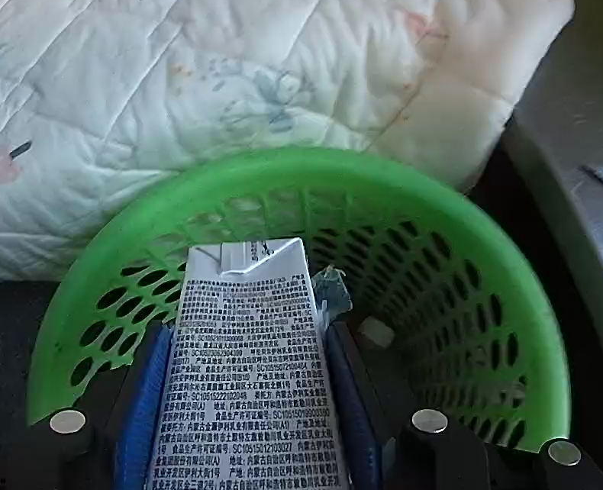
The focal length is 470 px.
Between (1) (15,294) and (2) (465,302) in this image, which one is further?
(1) (15,294)

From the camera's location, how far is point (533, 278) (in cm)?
21.1

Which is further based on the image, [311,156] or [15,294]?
[15,294]

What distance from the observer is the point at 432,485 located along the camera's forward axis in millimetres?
66

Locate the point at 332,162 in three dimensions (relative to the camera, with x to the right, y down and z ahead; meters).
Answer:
(0.016, -0.041, 0.235)

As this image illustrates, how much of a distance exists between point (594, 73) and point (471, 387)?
204 millimetres

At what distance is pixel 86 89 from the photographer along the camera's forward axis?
0.713 feet

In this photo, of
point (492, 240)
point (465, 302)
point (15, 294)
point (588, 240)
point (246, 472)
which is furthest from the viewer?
point (15, 294)

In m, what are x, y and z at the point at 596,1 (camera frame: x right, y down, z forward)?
(0.202, -0.154, 0.236)

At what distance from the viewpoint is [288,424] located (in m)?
0.097

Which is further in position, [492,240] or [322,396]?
[492,240]

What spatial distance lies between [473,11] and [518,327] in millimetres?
161

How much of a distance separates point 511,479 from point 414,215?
181 mm

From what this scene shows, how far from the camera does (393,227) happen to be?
0.261 metres

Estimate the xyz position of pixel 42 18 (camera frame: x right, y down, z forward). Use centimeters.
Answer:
(-16.1, -14.3, 23.9)

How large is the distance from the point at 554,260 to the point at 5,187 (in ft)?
0.968

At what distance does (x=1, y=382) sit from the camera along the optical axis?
31.9cm

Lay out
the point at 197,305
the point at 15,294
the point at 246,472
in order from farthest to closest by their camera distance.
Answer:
the point at 15,294, the point at 197,305, the point at 246,472

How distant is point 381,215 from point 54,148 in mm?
177

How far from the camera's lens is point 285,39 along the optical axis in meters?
0.219

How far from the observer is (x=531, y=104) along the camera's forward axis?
0.213 metres

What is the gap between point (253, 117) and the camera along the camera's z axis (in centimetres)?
23.1

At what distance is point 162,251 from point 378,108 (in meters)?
0.145
